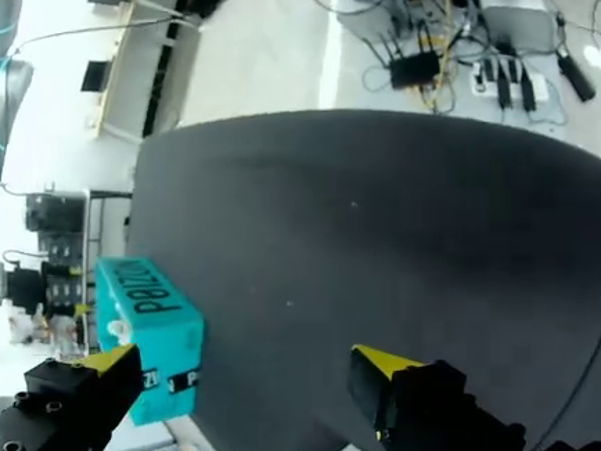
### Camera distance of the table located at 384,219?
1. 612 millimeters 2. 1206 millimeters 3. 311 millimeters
3

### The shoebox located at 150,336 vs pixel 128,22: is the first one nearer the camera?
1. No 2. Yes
2

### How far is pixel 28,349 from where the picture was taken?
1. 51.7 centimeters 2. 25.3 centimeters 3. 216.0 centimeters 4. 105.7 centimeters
3

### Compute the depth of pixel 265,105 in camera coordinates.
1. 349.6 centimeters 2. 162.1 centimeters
2

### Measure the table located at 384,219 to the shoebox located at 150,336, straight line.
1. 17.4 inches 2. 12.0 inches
1

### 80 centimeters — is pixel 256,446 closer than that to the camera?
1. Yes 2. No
1

